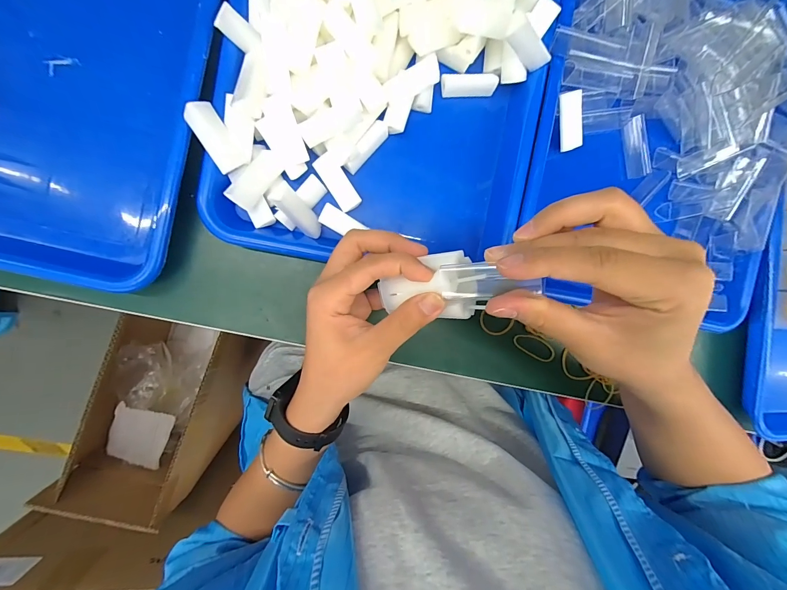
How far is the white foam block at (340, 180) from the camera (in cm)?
27.3
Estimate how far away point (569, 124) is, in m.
0.294
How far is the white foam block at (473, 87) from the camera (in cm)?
29.2
